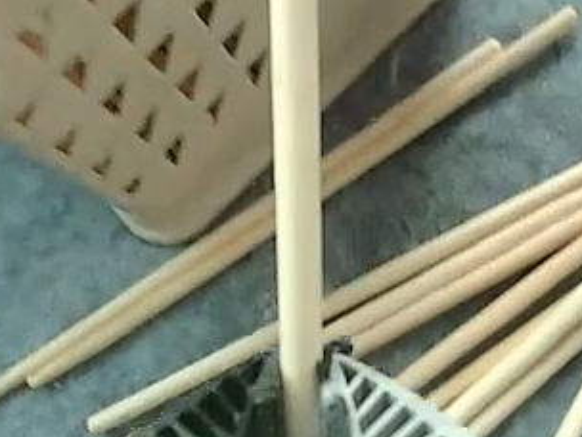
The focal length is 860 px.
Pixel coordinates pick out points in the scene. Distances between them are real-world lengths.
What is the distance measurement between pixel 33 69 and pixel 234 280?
0.095m

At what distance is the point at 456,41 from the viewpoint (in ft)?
0.836

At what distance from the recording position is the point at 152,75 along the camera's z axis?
0.209 meters

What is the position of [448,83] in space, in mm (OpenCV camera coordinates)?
(45, -38, 246)

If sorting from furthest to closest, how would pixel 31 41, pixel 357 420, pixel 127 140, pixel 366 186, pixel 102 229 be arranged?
pixel 102 229 > pixel 366 186 > pixel 127 140 > pixel 31 41 > pixel 357 420

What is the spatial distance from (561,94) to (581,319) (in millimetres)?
64

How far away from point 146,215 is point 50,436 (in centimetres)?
7.3

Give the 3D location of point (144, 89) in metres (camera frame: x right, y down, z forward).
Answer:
(-0.035, -0.031, 0.211)

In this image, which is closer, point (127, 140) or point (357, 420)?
point (357, 420)

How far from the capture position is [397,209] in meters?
0.245

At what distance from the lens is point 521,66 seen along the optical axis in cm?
24.6

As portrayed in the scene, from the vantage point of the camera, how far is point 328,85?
25.6 cm

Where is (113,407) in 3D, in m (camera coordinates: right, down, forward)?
(-0.051, 0.055, 0.251)

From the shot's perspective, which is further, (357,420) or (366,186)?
(366,186)

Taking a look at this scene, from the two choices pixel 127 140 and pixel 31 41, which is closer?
pixel 31 41

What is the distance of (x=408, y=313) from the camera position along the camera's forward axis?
231 mm

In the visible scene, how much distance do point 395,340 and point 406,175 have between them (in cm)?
4.8

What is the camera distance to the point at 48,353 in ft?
0.862

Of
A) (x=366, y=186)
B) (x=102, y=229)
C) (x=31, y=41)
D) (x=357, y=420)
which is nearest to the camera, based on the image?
(x=357, y=420)

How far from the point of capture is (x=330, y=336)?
0.768 ft

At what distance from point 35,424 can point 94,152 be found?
9.7cm

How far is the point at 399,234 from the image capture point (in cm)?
24.3
